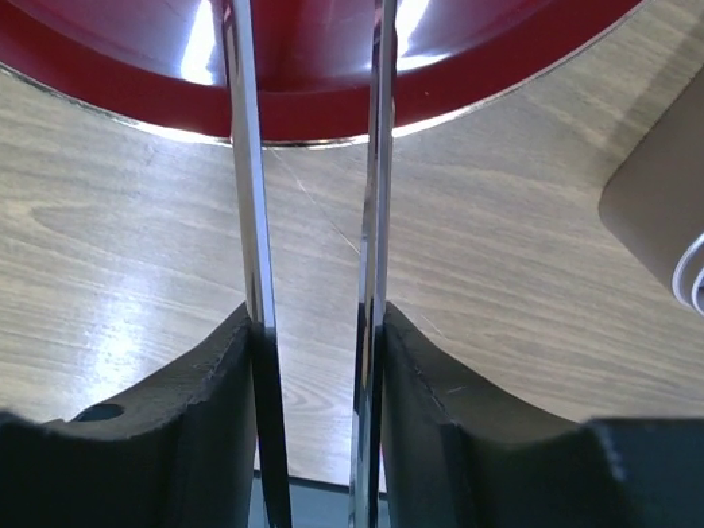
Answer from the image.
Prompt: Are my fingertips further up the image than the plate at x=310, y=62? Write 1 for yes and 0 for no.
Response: 0.

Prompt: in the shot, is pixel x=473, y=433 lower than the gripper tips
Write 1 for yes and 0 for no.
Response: 1.

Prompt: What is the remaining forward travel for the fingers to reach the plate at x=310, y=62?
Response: Roughly 0.091 meters.

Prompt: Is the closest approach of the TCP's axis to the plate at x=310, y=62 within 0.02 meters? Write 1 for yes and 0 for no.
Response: 0

